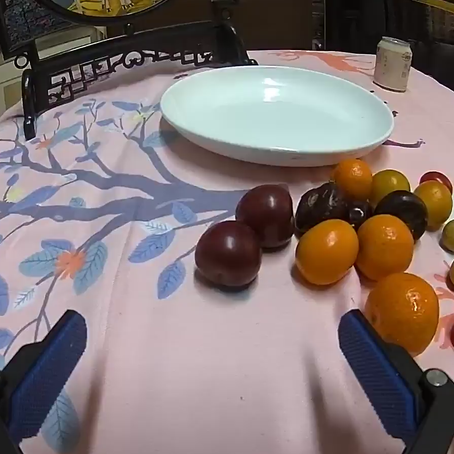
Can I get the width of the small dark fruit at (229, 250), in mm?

37

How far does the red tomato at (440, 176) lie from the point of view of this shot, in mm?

214

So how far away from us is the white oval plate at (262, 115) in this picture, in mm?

347

